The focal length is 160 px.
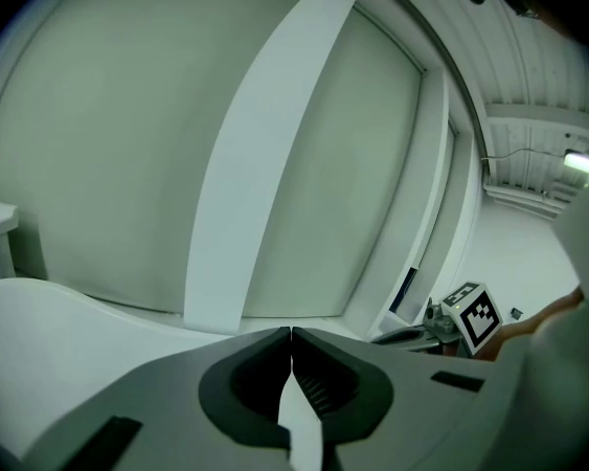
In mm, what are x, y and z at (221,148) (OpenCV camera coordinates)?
(-193, -238, 376)

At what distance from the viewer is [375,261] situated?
102.8cm

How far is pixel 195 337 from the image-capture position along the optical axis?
16.85 inches

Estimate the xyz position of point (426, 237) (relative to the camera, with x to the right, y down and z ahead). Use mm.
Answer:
(1338, -6, 1352)

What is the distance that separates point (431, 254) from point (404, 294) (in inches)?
20.77

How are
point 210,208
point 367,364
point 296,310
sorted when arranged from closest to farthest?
point 367,364 → point 210,208 → point 296,310

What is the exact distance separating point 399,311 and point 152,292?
7.109ft

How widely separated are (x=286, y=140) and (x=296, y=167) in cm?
22.7

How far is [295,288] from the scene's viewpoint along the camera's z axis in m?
0.838

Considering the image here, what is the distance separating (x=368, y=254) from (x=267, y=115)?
0.973 meters

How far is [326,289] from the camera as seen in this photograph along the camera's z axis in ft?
3.095

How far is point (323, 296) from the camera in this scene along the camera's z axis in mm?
950

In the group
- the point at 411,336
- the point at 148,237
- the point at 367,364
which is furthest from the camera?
the point at 148,237

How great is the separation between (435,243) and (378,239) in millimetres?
974

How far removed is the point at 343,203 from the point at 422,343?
29.33 inches

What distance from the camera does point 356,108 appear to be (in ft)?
2.272

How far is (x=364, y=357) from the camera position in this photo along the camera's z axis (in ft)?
0.202

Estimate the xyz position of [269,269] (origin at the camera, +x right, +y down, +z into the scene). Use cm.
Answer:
(-12.1, 16.4, 74.2)

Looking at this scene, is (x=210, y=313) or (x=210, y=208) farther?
(x=210, y=313)

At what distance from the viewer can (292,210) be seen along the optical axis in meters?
0.710

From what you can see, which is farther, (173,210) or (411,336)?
(173,210)

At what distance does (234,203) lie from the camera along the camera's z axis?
1.410ft
